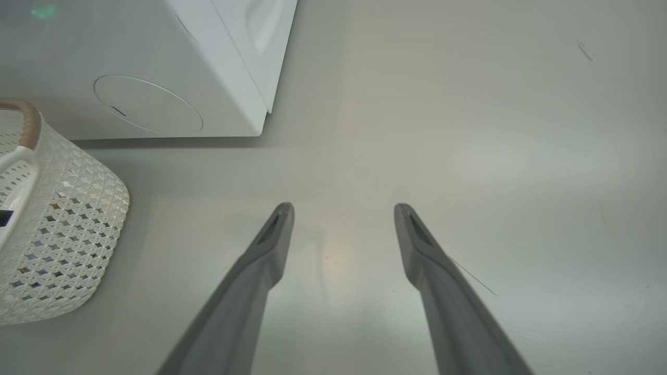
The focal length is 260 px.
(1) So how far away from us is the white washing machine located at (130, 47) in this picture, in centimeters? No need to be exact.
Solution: approx. 22 cm
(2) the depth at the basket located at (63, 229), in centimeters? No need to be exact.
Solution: approx. 26 cm
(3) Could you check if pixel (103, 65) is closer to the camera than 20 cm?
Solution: no
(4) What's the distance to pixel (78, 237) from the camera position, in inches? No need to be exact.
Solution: approx. 11 in
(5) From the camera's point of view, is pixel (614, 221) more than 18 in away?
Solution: no
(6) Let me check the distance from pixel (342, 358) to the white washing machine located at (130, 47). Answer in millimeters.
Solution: approx. 359 mm
